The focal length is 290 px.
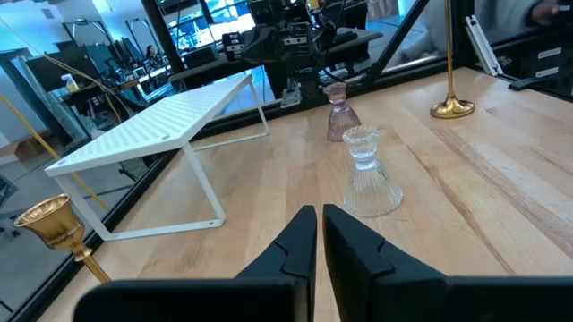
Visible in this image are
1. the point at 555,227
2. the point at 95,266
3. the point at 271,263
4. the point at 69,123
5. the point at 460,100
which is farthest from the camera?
the point at 69,123

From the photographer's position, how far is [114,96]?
4085mm

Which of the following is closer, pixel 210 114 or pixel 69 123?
pixel 210 114

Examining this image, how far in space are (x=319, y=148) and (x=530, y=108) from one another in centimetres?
32.2

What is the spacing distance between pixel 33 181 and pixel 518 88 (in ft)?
16.666

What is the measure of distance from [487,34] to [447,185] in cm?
61.4

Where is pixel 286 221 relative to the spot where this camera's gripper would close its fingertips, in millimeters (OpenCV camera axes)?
(-14, 53, 253)

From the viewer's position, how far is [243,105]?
2.788 feet

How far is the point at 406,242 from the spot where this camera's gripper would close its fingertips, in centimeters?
20.6

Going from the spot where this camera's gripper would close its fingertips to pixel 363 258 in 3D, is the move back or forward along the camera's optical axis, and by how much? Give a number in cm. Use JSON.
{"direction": "back", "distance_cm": 4.4}

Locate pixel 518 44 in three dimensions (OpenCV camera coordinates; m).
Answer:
(0.514, -0.268, 0.641)

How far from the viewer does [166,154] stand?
0.696 metres

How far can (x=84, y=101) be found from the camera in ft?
12.969

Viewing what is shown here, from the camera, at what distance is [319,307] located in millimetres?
247

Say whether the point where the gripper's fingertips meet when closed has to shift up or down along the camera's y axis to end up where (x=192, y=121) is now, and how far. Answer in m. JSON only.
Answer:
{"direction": "up", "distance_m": 0.075}

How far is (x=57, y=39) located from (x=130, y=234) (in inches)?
208.98

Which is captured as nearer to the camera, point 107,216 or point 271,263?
point 271,263

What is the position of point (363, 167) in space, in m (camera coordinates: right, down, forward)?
(0.083, 0.004, 0.325)

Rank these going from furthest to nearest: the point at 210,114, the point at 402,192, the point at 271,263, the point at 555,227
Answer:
the point at 210,114 → the point at 402,192 → the point at 555,227 → the point at 271,263

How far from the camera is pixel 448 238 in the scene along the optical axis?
0.269 meters

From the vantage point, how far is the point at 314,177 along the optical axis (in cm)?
43.3

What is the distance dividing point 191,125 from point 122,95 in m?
4.593

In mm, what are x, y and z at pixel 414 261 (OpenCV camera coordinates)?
(28, 22, 64)

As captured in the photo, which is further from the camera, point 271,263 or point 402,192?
point 402,192

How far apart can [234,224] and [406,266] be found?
0.347 metres

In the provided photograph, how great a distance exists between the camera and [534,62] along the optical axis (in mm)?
654

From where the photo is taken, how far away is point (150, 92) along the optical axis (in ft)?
15.067
